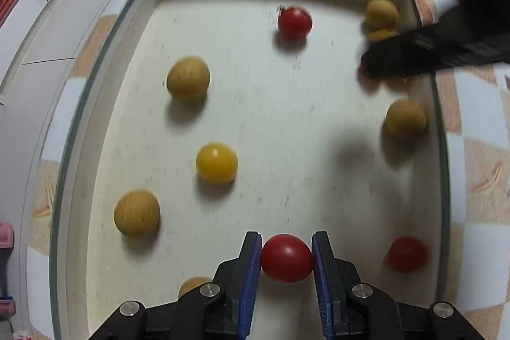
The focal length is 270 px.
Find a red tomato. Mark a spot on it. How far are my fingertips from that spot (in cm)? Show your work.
Where the fingertips would meet: at (286, 240), depth ~ 13.1 cm
Red tomato: at (287, 258), depth ~ 10.9 cm
Ahead = object depth - fingertip depth = 10.9 - 13.1 = -2.2 cm
Right of the fingertips ~ 0.0 cm
Down from the fingertips ~ 0.2 cm
Straight-line distance = sqrt(ahead**2 + right**2 + down**2) = sqrt((-2.2)**2 + 0.0**2 + 0.2**2) = 2.2 cm
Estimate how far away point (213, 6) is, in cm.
17.2
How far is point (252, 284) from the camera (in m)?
0.09
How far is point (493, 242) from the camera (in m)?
0.16
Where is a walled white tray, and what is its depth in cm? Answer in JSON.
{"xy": [242, 92], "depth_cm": 15.7}
